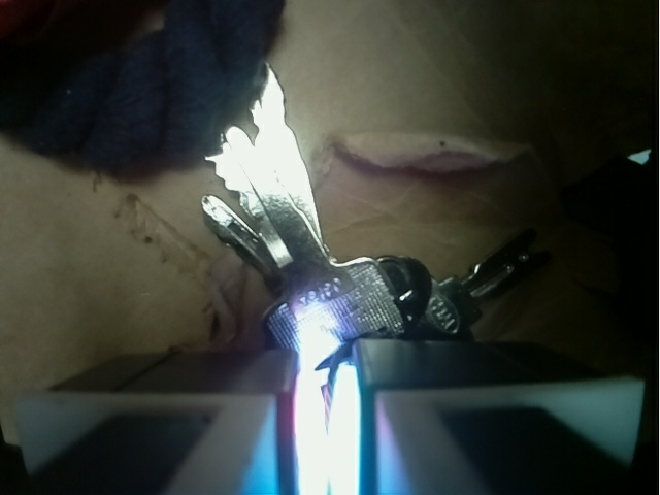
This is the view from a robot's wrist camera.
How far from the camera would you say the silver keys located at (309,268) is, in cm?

Approximately 6.6 cm.

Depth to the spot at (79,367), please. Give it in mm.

Approximately 69 mm.

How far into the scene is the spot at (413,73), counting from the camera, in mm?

Approximately 68 mm.

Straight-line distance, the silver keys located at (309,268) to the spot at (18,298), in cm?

Approximately 6.0 cm.

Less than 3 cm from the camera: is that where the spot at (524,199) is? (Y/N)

N.

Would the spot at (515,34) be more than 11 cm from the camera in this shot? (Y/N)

N.

